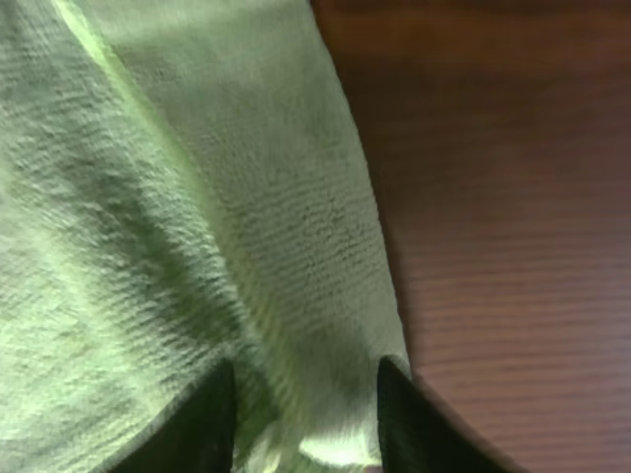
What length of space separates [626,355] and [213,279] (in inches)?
5.41

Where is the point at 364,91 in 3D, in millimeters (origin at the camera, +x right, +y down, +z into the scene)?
(14, -40, 119)

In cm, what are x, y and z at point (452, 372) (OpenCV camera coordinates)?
(4.5, 4.5, 14.3)

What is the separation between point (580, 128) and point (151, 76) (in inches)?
4.75

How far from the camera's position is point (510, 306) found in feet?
0.452

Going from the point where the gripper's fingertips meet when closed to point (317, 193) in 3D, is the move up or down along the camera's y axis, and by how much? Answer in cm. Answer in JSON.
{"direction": "up", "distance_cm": 4.6}

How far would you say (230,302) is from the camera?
11.9cm

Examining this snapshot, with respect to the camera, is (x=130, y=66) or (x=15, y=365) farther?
(x=15, y=365)

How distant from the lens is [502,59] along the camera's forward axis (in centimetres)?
11.9

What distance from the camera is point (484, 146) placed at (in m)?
0.124

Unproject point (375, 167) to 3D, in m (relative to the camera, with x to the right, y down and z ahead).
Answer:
(0.017, -0.020, 0.124)

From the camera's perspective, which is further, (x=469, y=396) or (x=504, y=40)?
(x=469, y=396)

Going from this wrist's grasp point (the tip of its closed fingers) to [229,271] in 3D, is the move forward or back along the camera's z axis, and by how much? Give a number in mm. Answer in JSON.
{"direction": "forward", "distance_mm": 23}

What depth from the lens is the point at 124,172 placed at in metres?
0.115

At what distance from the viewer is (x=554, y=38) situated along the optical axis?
118mm

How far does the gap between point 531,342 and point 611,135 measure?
0.221ft

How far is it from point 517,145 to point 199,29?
0.308ft

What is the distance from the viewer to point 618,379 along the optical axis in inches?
5.78

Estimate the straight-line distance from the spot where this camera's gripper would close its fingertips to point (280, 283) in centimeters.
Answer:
3.5

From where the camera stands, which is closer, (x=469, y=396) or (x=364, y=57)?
(x=364, y=57)

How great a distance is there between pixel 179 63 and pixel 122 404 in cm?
10.5

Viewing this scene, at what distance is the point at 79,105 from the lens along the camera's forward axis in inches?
4.40

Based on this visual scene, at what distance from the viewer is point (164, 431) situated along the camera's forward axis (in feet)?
0.212

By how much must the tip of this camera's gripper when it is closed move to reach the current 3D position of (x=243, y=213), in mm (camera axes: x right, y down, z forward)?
(-16, -41, 21)

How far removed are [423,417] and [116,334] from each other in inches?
3.45
